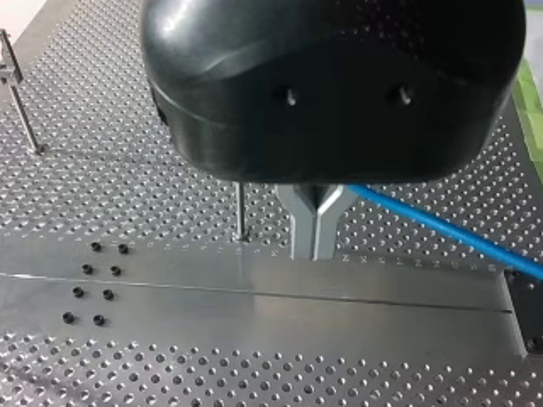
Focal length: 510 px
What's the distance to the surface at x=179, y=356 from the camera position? Maybe 48.7 centimeters.
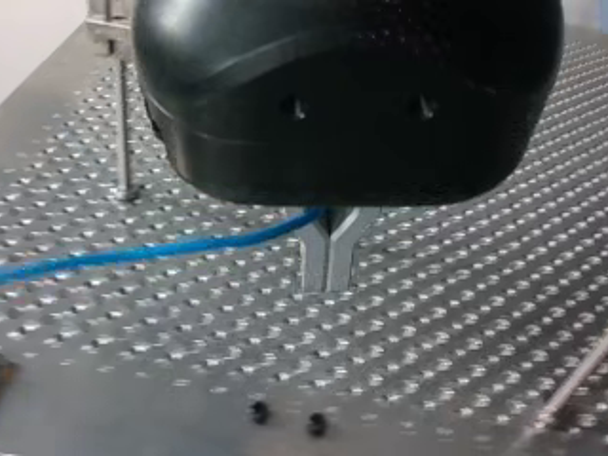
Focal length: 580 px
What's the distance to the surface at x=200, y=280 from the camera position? Maybe 36.0 centimeters.
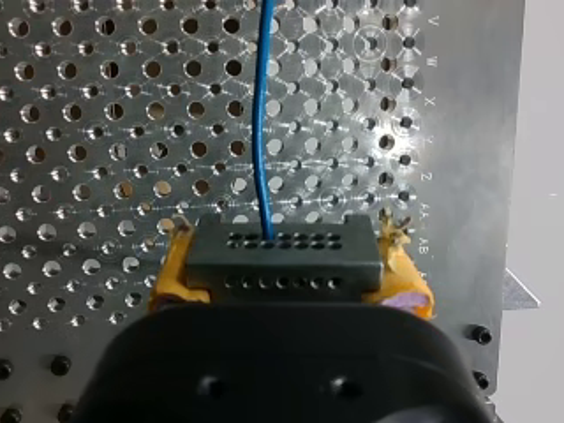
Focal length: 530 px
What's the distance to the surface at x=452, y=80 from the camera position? Maybe 28.4 centimeters.
